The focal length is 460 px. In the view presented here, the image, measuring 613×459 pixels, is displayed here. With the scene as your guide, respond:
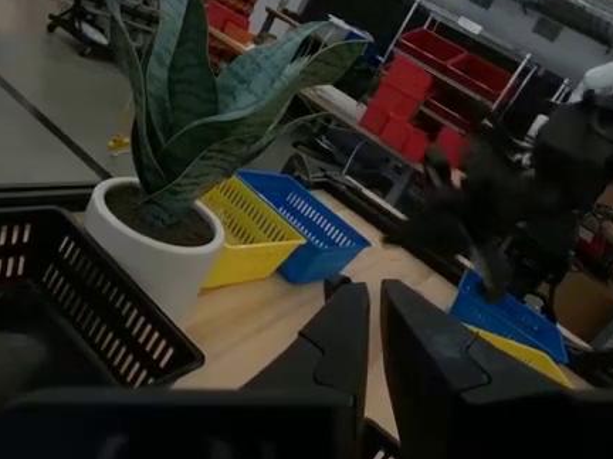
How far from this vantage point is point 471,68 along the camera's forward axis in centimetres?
291.7

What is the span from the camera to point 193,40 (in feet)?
0.846

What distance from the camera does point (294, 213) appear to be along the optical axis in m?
0.587

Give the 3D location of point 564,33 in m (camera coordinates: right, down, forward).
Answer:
(2.151, -1.642, 3.652)

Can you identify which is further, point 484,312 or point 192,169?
point 484,312

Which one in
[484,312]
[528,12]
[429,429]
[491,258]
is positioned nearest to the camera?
[429,429]

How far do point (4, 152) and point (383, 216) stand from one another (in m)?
1.783

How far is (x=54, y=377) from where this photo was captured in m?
0.267

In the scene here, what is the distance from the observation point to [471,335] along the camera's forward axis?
0.245 feet

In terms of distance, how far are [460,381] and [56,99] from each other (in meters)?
2.943

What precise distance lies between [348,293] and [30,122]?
8.503ft

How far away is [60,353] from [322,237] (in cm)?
33.5

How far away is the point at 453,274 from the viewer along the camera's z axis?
74.4 centimetres

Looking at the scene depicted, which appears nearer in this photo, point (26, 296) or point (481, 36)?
point (26, 296)

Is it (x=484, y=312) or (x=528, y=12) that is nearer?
(x=484, y=312)

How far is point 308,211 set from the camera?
1.905ft

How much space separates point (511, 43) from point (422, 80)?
2.221 m

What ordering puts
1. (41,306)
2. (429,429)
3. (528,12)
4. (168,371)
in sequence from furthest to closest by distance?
(528,12) > (41,306) > (168,371) > (429,429)

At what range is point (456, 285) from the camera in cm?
73.1

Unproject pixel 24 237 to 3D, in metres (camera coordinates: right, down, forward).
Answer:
(-0.172, 0.005, 0.290)

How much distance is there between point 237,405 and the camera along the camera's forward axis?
34 mm

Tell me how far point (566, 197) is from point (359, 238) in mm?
227

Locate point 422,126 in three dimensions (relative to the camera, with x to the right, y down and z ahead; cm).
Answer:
(60.8, -54.0, 236.7)
